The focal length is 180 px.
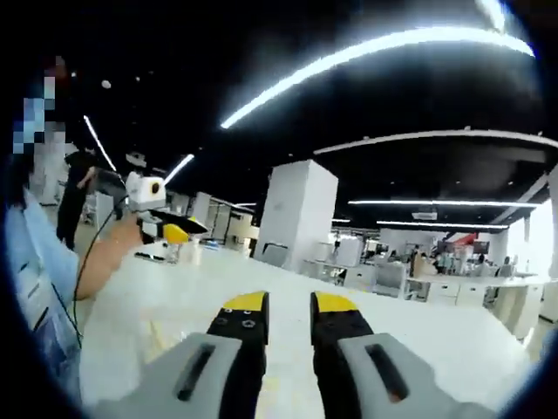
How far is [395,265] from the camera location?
6.011 feet

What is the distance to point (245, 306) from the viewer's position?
0.09 metres

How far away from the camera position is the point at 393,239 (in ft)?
16.45

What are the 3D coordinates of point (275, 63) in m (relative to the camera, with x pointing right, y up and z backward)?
(-0.173, 1.762, -1.639)

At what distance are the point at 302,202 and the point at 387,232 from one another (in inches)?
134.18

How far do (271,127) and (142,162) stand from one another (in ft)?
15.83

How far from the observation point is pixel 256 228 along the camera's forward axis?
445.7 cm

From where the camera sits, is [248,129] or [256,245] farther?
[256,245]

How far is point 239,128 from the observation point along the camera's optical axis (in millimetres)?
3085

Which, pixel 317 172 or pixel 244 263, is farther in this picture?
pixel 317 172

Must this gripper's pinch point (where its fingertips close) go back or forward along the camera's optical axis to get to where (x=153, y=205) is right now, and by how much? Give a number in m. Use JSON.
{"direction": "forward", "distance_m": 0.165}

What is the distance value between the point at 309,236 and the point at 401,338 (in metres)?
3.09

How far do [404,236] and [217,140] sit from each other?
5899mm

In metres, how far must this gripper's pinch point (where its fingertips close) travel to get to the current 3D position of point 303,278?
1.15

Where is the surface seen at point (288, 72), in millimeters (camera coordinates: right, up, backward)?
(-19, 1702, -1770)

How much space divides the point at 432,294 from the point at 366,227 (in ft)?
11.65

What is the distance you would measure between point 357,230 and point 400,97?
3962mm

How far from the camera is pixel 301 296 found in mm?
749

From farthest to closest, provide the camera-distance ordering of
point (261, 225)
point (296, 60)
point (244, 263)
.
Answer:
1. point (261, 225)
2. point (296, 60)
3. point (244, 263)

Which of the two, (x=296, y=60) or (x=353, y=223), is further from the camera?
(x=353, y=223)

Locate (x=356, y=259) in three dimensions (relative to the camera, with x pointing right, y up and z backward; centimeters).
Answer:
(98.4, -69.8, -254.3)

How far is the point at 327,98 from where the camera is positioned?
2.09m

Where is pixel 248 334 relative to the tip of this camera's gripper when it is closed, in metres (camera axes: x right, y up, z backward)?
(-0.029, 0.003, 0.063)

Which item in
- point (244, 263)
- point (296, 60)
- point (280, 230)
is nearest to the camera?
point (244, 263)

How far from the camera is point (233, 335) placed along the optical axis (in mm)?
64

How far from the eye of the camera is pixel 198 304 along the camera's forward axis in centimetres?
42.9

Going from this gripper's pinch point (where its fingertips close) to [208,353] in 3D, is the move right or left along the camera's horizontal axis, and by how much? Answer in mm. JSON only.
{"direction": "left", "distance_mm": 42}
